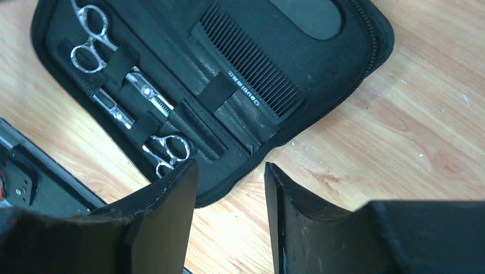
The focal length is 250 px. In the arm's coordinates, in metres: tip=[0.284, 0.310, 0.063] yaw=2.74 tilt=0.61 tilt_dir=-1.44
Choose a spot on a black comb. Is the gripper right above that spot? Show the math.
Black comb: pixel (261, 81)
Spot straight below the gripper: (251, 139)
Offset right in the image ≈ 0.008 m
Offset up in the image ≈ 0.046 m
Image right, in the arm's axes = (cos(yaw), sin(yaw)) = (cos(2.74), sin(2.74)) = (-0.920, 0.391)
Image up, in the arm's axes = (-sin(yaw), cos(yaw)) = (-0.391, -0.920)
Move = offset right × image right + offset up × image up = 0.008 × (-0.920, 0.391) + 0.046 × (-0.391, -0.920) = (-0.025, -0.039) m
New position = tip + move = (0.284, 0.310) + (-0.025, -0.039) = (0.259, 0.271) m
Distance to move = √((-0.025)² + (-0.039)²) = 0.046 m
Lined up (within 0.02 m)? 0.046 ≥ 0.02, so no
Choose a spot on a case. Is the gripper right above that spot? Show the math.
Case: pixel (226, 71)
Spot straight below the gripper: (251, 139)
Offset right in the image ≈ -0.017 m
Offset up in the image ≈ 0.052 m
Image right, in the arm's axes = (cos(yaw), sin(yaw)) = (cos(2.74), sin(2.74)) = (-0.920, 0.391)
Image up, in the arm's axes = (-sin(yaw), cos(yaw)) = (-0.391, -0.920)
Move = offset right × image right + offset up × image up = -0.017 × (-0.920, 0.391) + 0.052 × (-0.391, -0.920) = (-0.005, -0.054) m
New position = tip + move = (0.284, 0.310) + (-0.005, -0.054) = (0.279, 0.256) m
Distance to move = √((-0.005)² + (-0.054)²) = 0.054 m
Lined up (within 0.02 m)? 0.054 ≥ 0.02, so no
